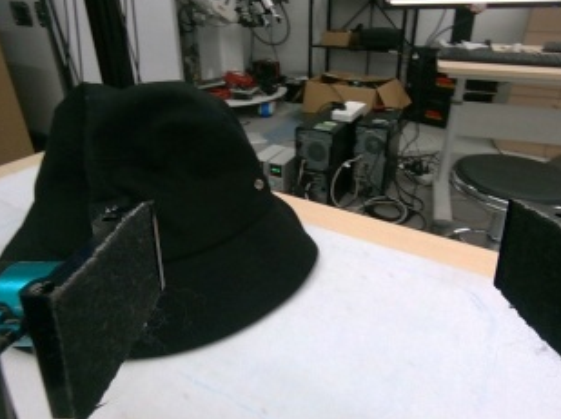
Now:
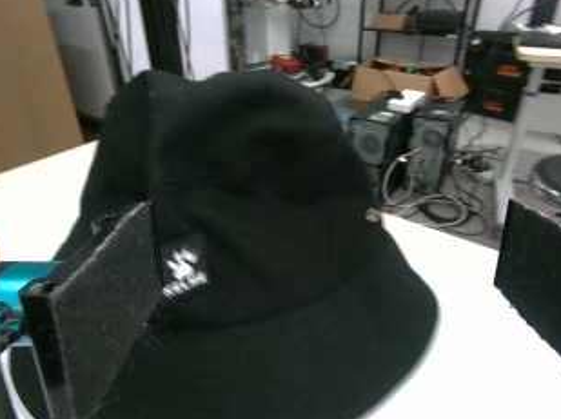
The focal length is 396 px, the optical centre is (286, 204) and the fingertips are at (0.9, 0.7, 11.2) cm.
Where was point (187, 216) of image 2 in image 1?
[115, 184]
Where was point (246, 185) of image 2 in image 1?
[161, 164]
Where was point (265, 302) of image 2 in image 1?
[178, 248]
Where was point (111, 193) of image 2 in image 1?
[57, 175]
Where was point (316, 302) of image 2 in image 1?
[217, 247]
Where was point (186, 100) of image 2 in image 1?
[112, 103]
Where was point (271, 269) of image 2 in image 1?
[181, 224]
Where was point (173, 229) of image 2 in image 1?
[105, 194]
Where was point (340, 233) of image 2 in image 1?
[234, 197]
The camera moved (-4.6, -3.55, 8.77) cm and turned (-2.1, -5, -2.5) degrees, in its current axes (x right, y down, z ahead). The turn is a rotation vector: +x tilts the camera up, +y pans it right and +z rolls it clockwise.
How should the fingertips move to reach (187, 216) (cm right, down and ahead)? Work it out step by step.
In image 1: (115, 184)
Lens distortion: small
Corrected for the turn = (115, 184) rotated by (2.1, 5, 2.5) degrees = (155, 164)
Shift in y = 164 - 216 = -52 px
Pixels from centre = 164 - 204 = -40 px
Depth = (focal length * move down - pixels from centre * move ahead) / shift = (396 * (-3.55) - (-40) * 8.77) / (-52) = (-1405.8 - (-350.8)) / (-52) = -1055 / (-52) = 20.3 cm
Right of the camera = (x - centre x) * depth / focal length = (187 - 286) * 20.3 / 396 = -5.1 cm
Down from the camera = (y - centre y) * depth / focal length = (216 - 204) * 20.3 / 396 = 0.6 cm
Offset = (right, down, depth) - fingertips = (-5.1, 0.6, 20.3) - (0.9, 0.7, 11.2) = (-6.0, -0.1, 9.1) cm
Between the fingers? no
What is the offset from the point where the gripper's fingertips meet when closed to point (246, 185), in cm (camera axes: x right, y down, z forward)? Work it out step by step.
In image 1: (161, 164)
Lens distortion: small
Corrected for the turn = (161, 164) rotated by (2.1, 5, 2.5) degrees = (200, 146)
Shift in x = 200 - 246 = -46 px
Pixels from centre = 200 - 286 = -86 px
Depth = (focal length * move right - pixels from centre * move ahead) / shift = (396 * (-4.6) - (-86) * 8.77) / (-46) = (-1821.6 - (-754.22)) / (-46) = -1067.38 / (-46) = 23.2 cm
Right of the camera = (x - centre x) * depth / focal length = (246 - 286) * 23.2 / 396 = -2.3 cm
Down from the camera = (y - centre y) * depth / focal length = (185 - 204) * 23.2 / 396 = -1.1 cm
Offset = (right, down, depth) - fingertips = (-2.3, -1.1, 23.2) - (0.9, 0.7, 11.2) = (-3.2, -1.8, 12.0) cm
Between the fingers? no
